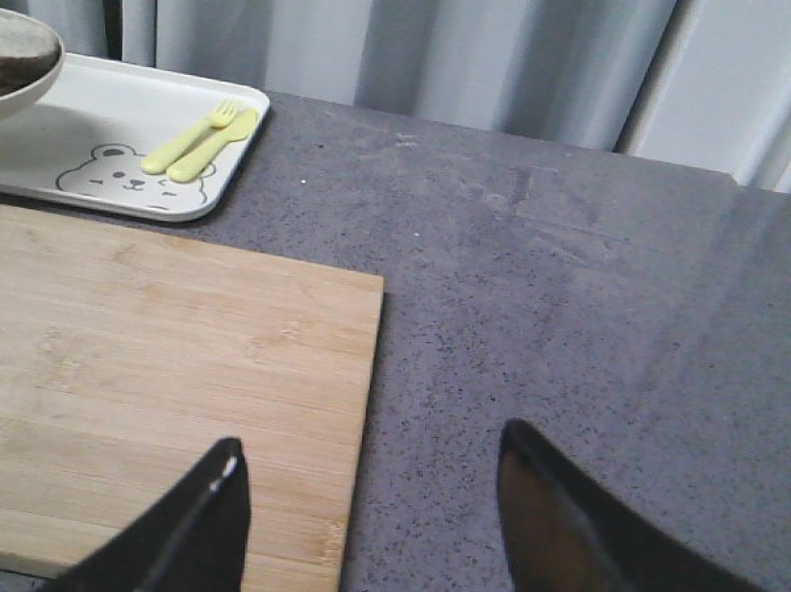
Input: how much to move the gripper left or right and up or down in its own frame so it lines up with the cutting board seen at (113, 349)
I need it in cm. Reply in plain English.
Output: Move 14.5cm to the left and 8.2cm down.
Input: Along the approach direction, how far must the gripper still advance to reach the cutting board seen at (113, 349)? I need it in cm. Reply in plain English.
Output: That'd be 23.2cm.
